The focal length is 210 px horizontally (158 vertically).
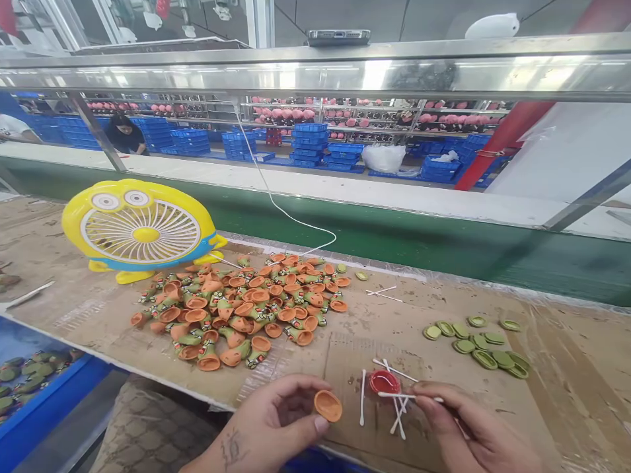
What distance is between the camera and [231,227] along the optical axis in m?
0.658

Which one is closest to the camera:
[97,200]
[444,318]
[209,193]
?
[97,200]

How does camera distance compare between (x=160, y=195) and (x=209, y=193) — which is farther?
(x=209, y=193)

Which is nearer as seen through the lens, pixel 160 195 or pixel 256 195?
pixel 160 195

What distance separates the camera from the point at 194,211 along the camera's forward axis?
0.400 metres

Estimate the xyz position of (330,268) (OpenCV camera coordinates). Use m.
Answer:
(0.035, 0.104, 0.507)

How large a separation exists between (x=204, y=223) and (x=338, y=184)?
841 mm

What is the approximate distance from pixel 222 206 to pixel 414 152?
5355 mm

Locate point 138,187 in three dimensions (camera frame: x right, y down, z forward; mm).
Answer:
(-303, -112, 324)

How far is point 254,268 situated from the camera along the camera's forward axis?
48.7 cm

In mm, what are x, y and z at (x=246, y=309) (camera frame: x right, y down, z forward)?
(-120, 169, 346)

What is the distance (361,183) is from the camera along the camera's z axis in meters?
1.147

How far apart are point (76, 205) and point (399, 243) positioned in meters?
0.760

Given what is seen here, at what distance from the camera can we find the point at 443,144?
5.345m

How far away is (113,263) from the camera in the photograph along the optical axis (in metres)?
0.393

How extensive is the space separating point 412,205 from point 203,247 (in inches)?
33.18

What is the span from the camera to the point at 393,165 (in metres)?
3.589

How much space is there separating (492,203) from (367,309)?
3.396ft

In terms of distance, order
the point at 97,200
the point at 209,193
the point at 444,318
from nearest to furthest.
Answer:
the point at 97,200 → the point at 444,318 → the point at 209,193

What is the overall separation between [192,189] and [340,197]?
2.275 ft

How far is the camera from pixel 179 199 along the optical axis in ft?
1.215

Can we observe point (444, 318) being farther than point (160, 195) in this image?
Yes

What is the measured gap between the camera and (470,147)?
3512 millimetres
